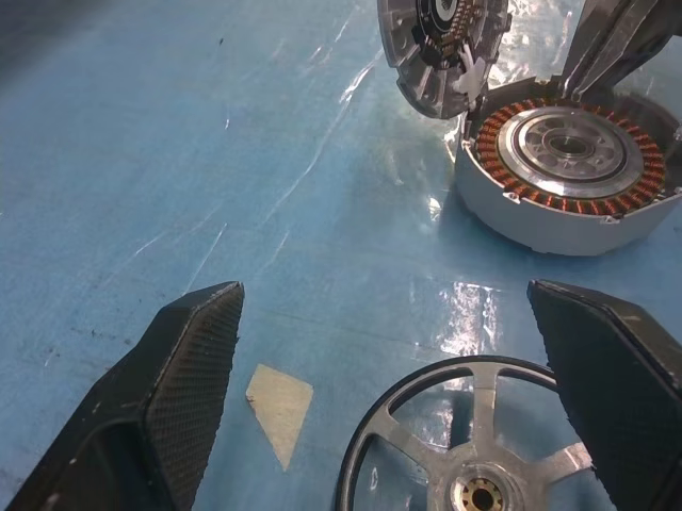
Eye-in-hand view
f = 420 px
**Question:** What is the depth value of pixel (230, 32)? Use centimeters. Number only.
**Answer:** 32

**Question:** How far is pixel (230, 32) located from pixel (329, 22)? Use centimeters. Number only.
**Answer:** 8

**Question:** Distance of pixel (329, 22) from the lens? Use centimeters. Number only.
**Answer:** 32

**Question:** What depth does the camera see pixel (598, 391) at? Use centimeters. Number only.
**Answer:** 7

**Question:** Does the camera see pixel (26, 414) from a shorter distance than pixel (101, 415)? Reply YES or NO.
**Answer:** NO

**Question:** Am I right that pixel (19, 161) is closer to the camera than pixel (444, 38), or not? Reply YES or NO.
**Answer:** NO

